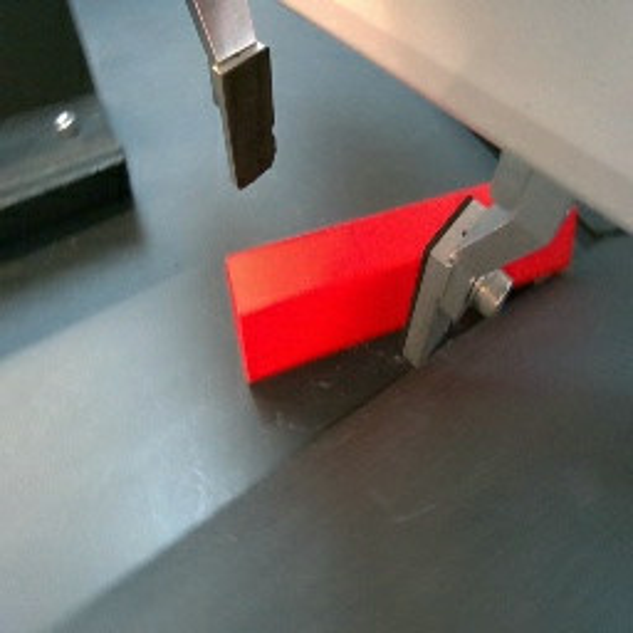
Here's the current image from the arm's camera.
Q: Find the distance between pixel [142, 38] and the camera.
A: The depth is 0.286 m.
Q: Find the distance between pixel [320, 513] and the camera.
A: The depth is 0.107 m.
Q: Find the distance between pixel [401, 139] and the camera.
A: The depth is 0.242 m.
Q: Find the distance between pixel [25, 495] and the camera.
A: The depth is 0.137 m.
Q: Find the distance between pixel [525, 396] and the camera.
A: The depth is 0.115 m.
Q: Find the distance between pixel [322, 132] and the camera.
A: The depth is 0.242 m.
